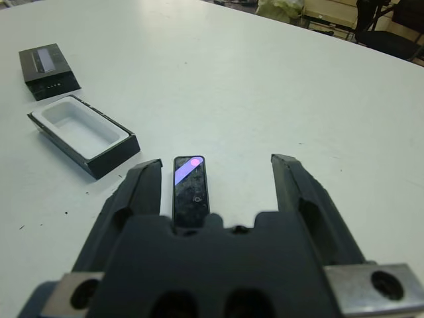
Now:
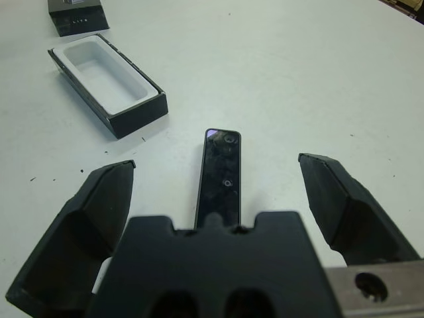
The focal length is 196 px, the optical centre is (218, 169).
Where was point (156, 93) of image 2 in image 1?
[127, 136]
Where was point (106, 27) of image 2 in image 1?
[78, 87]
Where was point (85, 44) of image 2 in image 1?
[61, 105]
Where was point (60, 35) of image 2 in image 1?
[37, 99]
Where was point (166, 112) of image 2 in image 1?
[138, 150]
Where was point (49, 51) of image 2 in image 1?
[28, 114]
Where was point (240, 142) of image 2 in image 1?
[204, 163]
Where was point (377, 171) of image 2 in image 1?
[326, 168]
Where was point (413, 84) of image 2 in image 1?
[347, 93]
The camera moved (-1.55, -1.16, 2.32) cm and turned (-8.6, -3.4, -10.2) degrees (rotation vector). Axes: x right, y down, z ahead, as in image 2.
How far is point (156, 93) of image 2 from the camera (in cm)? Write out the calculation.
Same point in image 1: (127, 136)
Lens distortion: small
With the camera's turn undone = (127, 136) rotated by (8.6, 3.4, 10.2) degrees = (147, 91)
Shift in x = 147 - 156 = -9 px, too small to triangulate
Estimated depth ~ 15.6 cm
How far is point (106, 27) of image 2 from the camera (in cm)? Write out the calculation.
Same point in image 1: (78, 87)
Lens distortion: small
With the camera's turn undone = (78, 87) rotated by (8.6, 3.4, 10.2) degrees = (104, 30)
Shift in y = 30 - 27 = 3 px, too small to triangulate
Estimated depth ~ 22.8 cm
